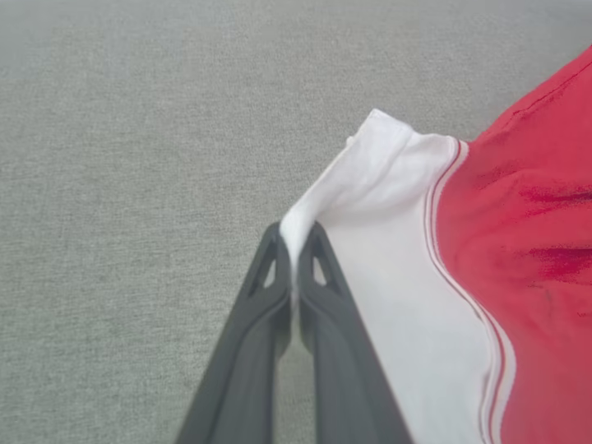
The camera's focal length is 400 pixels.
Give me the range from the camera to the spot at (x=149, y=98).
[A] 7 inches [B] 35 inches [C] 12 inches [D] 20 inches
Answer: C
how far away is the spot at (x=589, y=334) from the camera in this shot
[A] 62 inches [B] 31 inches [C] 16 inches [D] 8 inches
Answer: D
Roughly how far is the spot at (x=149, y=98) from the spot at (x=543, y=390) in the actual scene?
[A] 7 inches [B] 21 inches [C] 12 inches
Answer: C
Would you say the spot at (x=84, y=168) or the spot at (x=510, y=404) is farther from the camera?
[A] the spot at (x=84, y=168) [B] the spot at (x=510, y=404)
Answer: A
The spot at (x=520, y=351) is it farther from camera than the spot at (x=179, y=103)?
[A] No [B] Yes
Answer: A
